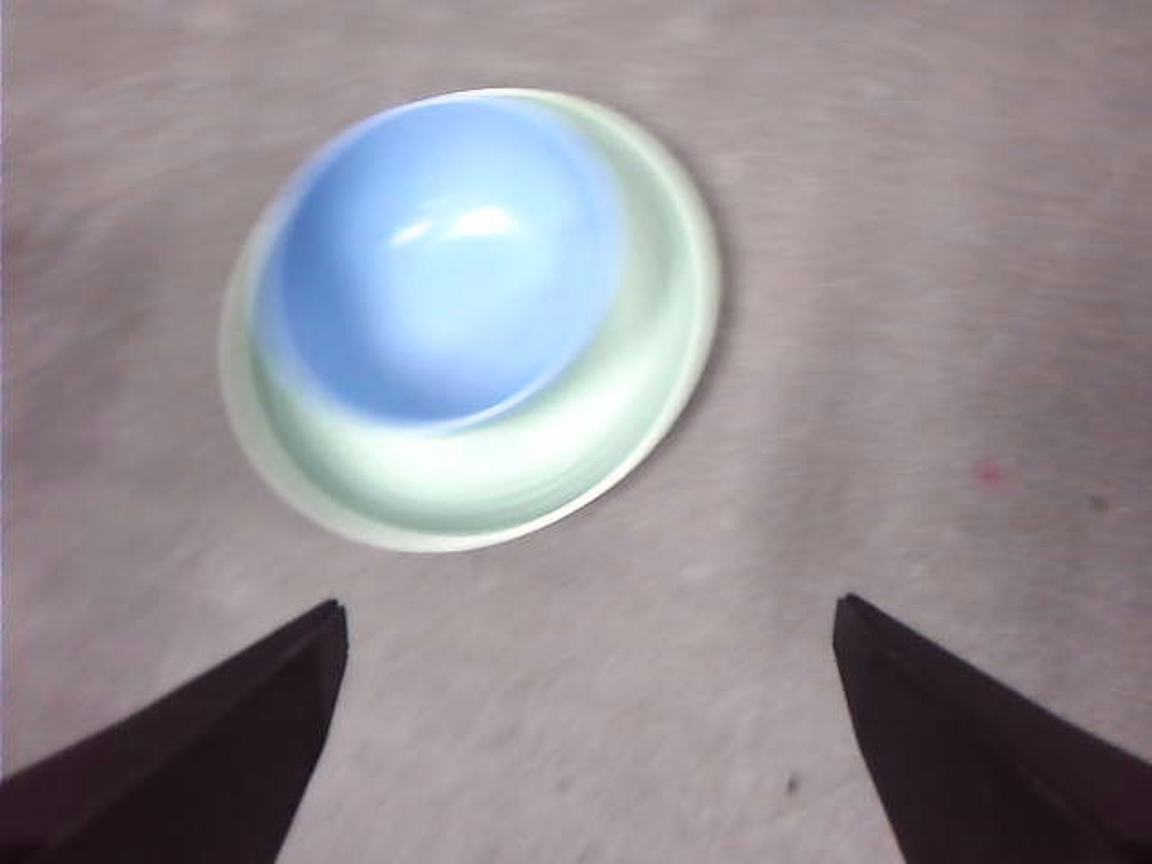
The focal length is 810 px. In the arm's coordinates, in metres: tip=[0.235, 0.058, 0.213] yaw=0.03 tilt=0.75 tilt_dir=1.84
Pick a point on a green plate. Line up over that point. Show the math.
Green plate: at (486, 485)
Going straight down, the gripper lands at: (699, 686)
Error right in the picture ≈ -0.082 m
Error up in the picture ≈ 0.077 m
Picture right, in the arm's axes = (cos(yaw), sin(yaw)) = (cos(0.03), sin(0.03)) = (1.000, 0.030)
Picture up, in the arm's axes = (-sin(yaw), cos(yaw)) = (-0.030, 1.000)
Move = error right * picture right + error up * picture up = -0.082 * (1.000, 0.030) + 0.077 * (-0.030, 1.000) = (-0.084, 0.075) m
Target = tip + move = (0.235, 0.058) + (-0.084, 0.075) = (0.151, 0.133) m
Distance to move = sqrt((-0.084)^2 + 0.075^2) = 0.113 m
Lined up to begin with (within 0.02 m)? 0.113 >= 0.02, so no
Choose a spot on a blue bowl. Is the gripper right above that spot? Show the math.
Blue bowl: at (441, 270)
Going straight down, the gripper lands at: (699, 686)
Error right in the picture ≈ -0.107 m
Error up in the picture ≈ 0.177 m
Picture right, in the arm's axes = (cos(yaw), sin(yaw)) = (cos(0.03), sin(0.03)) = (1.000, 0.030)
Picture up, in the arm's axes = (-sin(yaw), cos(yaw)) = (-0.030, 1.000)
Move = error right * picture right + error up * picture up = -0.107 * (1.000, 0.030) + 0.177 * (-0.030, 1.000) = (-0.112, 0.174) m
Target = tip + move = (0.235, 0.058) + (-0.112, 0.174) = (0.123, 0.232) m
Distance to move = sqrt((-0.112)^2 + 0.174^2) = 0.207 m
Lined up (within 0.02 m)? 0.207 >= 0.02, so no
